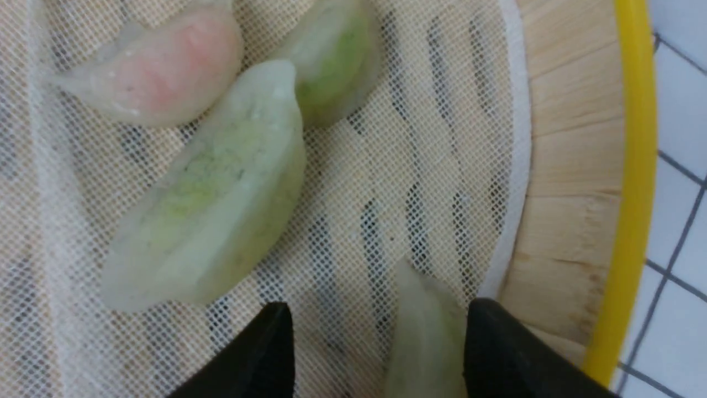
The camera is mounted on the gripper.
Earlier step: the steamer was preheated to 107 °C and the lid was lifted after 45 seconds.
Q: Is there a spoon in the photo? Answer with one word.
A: No
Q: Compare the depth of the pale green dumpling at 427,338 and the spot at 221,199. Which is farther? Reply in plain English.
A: the pale green dumpling
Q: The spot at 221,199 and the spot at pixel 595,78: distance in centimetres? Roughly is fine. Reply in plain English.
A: Close to 10 cm.
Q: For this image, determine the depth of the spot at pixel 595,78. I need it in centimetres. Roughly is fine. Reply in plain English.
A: Maybe 12 cm.
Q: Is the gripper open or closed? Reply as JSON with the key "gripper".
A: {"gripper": "open"}
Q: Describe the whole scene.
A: Several pale, dumpling-like pieces, mostly greenish with one pinkish, rest on a mesh cloth inside a round wooden container that looks like a steamer basket. A yellow rim runs along its right side, with a white tiled surface beyond it. Two dark gripper fingers reach in from the bottom, around one of the greenish pieces.
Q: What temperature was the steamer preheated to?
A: The steamer was preheated to 107 °C.
